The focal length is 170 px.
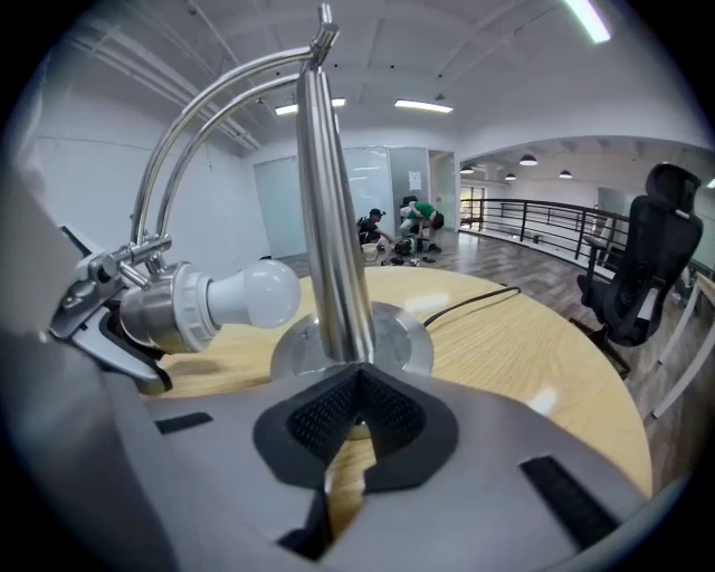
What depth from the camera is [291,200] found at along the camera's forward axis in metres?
3.814

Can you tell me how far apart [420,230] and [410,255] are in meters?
0.630

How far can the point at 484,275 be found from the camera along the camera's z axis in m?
1.847

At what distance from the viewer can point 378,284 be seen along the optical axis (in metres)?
0.329

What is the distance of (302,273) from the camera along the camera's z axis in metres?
2.925

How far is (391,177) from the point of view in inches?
154.27

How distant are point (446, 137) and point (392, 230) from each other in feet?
10.547

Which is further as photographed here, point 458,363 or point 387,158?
point 387,158

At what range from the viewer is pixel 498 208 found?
3886 mm

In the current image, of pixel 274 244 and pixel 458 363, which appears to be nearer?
pixel 458 363

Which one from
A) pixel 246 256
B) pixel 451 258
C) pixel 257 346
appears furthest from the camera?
pixel 246 256

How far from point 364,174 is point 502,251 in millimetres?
3537

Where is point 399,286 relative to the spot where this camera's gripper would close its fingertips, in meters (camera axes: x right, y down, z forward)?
(0.085, -0.040, 0.207)

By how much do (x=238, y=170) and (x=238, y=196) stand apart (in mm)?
678

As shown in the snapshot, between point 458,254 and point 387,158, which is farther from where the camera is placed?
point 387,158

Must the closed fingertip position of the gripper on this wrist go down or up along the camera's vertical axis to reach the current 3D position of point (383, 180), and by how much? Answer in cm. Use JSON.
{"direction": "up", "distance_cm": 260.4}

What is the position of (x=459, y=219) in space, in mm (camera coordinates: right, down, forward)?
(3223, -1910, 4698)

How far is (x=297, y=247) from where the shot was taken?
427.6 centimetres

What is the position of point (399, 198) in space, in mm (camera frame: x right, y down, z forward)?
(1098, -2168, 4152)

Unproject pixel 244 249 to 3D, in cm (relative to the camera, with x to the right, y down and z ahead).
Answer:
(-243.5, -64.1, 316.5)

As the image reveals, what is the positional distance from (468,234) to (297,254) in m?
4.882

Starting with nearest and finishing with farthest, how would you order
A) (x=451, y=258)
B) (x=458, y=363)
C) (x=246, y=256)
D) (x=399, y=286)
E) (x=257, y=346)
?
(x=458, y=363)
(x=257, y=346)
(x=399, y=286)
(x=451, y=258)
(x=246, y=256)

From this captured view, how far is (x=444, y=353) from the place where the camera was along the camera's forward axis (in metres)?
0.161

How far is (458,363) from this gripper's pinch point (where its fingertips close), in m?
0.122

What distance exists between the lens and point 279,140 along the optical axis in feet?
10.344

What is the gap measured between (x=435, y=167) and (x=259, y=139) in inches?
196.21

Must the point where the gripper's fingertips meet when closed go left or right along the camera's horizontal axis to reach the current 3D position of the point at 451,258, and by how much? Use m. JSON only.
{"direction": "right", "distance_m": 1.550}
